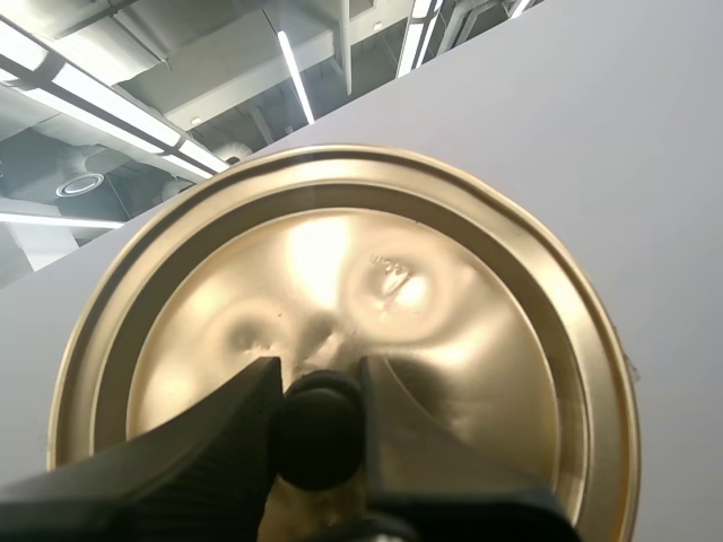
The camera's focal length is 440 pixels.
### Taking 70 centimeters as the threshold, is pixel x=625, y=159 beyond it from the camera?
No.

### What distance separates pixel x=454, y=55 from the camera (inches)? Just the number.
14.4

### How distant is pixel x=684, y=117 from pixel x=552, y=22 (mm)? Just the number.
132

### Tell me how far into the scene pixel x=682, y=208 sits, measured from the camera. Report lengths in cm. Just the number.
32.6

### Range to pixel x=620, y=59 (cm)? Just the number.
35.7

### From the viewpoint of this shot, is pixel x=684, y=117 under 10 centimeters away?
No.

